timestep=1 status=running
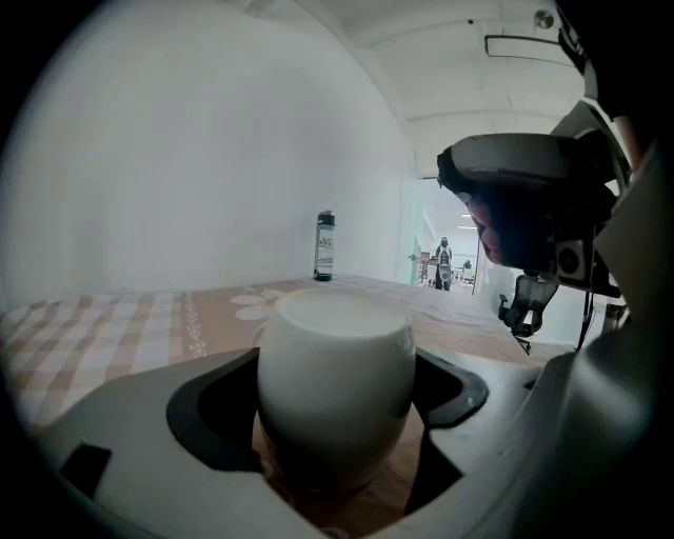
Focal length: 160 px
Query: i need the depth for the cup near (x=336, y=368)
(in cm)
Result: 5.6
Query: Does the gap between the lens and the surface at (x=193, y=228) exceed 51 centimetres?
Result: No
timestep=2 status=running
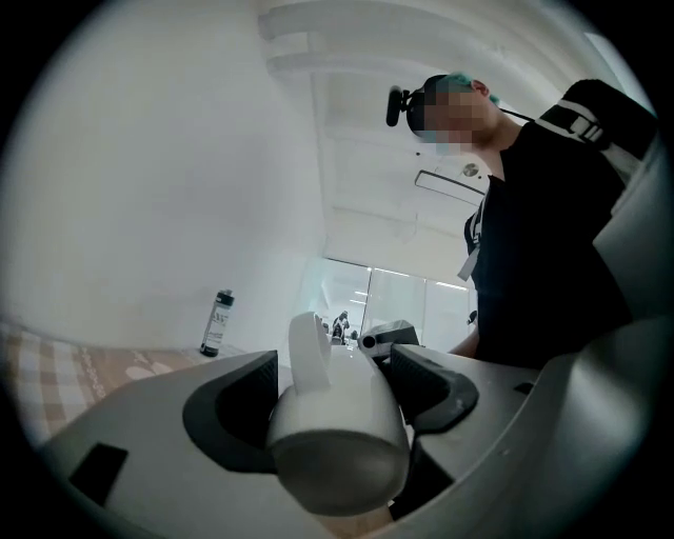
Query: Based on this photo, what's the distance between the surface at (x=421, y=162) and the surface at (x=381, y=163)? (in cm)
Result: 58.6
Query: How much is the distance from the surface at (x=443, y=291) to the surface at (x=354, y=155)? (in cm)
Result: 312.5
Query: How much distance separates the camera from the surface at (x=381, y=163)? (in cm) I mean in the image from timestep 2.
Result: 203.9
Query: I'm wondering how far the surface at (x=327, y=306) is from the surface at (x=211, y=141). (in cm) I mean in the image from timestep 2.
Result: 304.3
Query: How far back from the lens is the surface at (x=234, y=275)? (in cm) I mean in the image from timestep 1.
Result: 39.7
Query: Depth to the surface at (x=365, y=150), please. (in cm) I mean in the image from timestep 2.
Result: 188.1
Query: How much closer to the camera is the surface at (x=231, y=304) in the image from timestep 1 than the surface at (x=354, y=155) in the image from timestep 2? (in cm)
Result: 172.8
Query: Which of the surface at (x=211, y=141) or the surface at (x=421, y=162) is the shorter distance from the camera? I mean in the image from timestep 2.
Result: surface at (x=211, y=141)
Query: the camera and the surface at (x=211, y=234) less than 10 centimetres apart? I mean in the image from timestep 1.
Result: No
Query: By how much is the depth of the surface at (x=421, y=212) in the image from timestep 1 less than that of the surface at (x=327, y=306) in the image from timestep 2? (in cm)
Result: 94.7
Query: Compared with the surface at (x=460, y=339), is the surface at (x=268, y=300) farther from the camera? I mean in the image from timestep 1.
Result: Yes
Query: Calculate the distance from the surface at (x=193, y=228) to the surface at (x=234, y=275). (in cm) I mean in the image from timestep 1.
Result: 16.6
